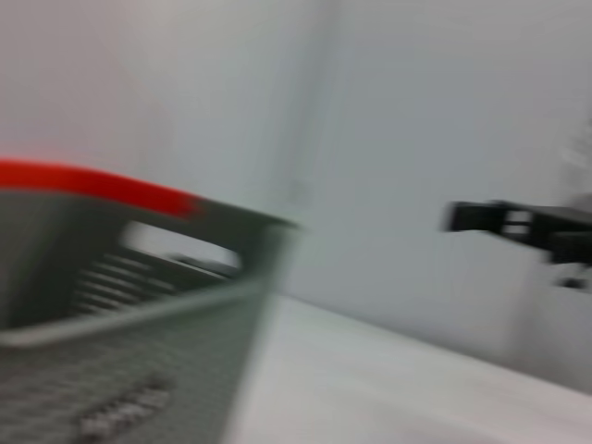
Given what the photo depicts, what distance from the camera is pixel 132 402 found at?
0.930 feet

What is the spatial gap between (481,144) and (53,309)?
64.5 centimetres

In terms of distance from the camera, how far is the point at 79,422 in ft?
0.828

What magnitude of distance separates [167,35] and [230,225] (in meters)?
0.245

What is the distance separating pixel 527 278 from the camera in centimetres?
85.0

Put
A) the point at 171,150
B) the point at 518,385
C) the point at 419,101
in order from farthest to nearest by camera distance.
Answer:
the point at 419,101 > the point at 518,385 > the point at 171,150

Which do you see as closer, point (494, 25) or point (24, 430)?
point (24, 430)

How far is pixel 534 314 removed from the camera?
85.0 cm

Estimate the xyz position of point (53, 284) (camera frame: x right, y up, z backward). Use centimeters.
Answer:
(-21.6, -5.3, -51.6)

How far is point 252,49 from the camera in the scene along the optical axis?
72.7 cm

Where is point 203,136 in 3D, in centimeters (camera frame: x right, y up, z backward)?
(-10.8, 11.0, -69.4)

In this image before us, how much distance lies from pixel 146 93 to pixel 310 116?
38.2cm

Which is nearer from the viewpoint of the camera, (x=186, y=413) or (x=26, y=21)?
(x=186, y=413)

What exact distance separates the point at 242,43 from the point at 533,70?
433 mm

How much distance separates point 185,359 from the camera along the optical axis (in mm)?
318

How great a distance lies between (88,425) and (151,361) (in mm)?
42

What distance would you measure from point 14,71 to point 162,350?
29.4cm

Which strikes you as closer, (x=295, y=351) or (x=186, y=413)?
(x=186, y=413)

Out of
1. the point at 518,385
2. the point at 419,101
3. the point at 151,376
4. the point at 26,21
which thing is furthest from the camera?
the point at 419,101

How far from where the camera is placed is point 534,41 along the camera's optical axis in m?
0.831

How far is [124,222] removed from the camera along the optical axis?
1.689 ft

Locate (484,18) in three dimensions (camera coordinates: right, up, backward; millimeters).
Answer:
(291, 312, -856)

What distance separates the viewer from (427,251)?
2.954 feet
